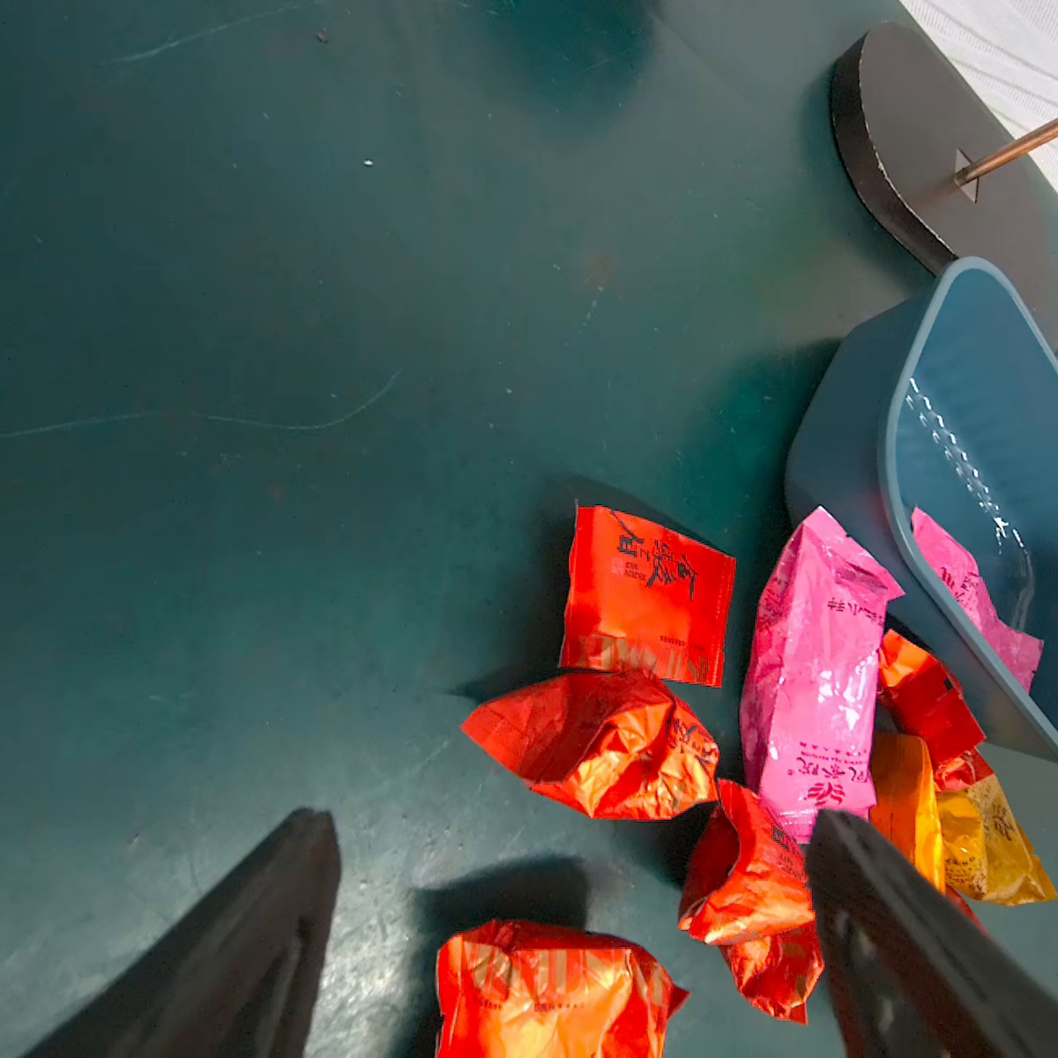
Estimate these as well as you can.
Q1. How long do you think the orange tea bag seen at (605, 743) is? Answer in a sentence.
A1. I'd put the orange tea bag seen at (605, 743) at 7.5 centimetres.

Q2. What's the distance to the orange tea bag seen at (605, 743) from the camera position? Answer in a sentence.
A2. The orange tea bag seen at (605, 743) sits about 17.9 centimetres away.

